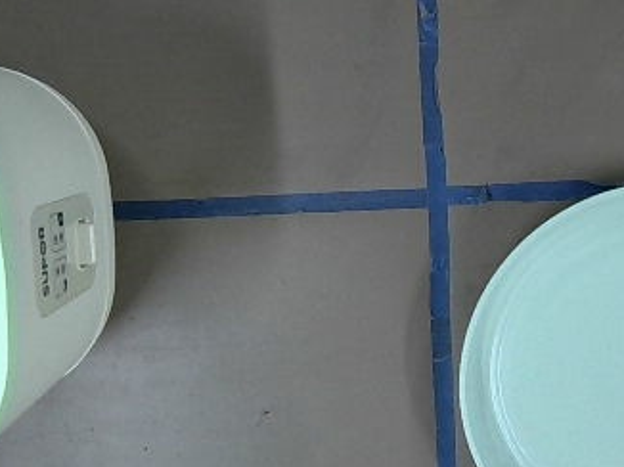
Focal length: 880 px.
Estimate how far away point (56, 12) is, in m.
0.450
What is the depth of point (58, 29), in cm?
45.1
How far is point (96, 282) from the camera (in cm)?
40.6
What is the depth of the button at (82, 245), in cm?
38.5
